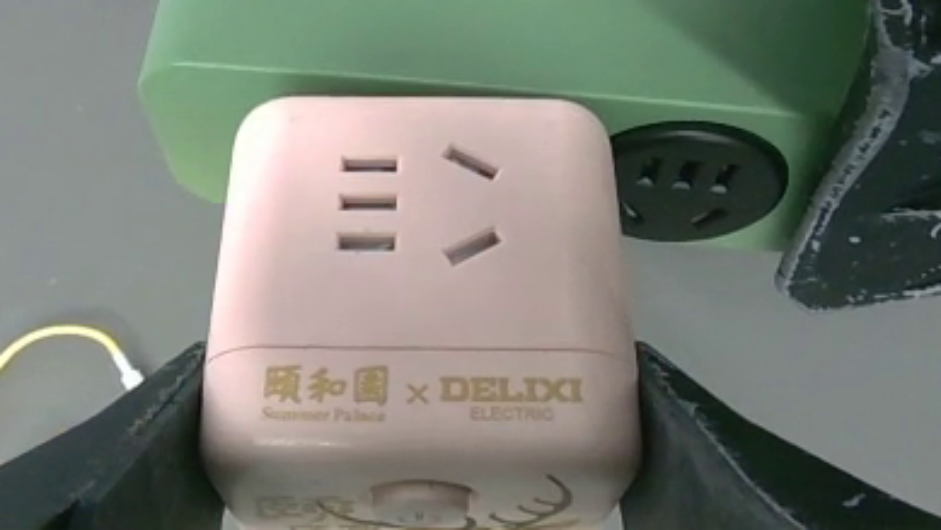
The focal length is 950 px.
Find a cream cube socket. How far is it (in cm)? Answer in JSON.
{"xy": [419, 381], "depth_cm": 11.5}
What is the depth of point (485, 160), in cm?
13.2
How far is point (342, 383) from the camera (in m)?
0.12
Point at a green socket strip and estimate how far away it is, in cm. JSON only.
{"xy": [264, 18], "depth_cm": 15.0}
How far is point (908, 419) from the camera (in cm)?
27.7
